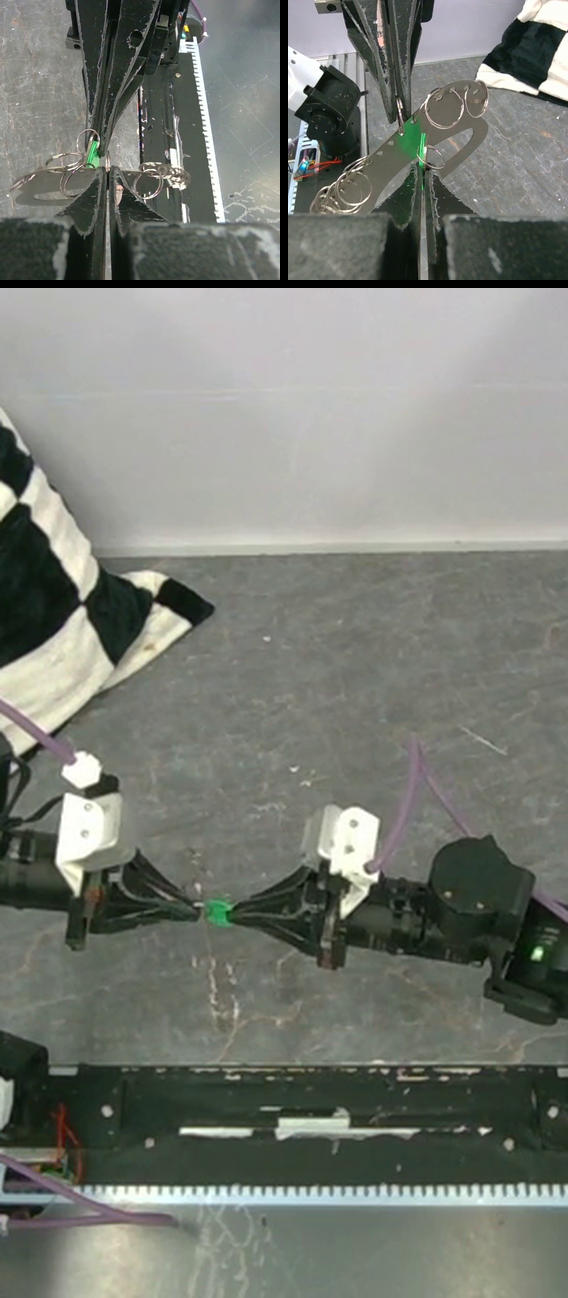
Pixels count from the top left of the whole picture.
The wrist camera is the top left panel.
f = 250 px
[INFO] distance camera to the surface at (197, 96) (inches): 19.8
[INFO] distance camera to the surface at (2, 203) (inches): 14.5
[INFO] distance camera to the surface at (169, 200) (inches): 16.2
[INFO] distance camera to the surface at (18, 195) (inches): 14.9
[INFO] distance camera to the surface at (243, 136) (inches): 18.9
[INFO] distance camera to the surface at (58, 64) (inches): 19.2
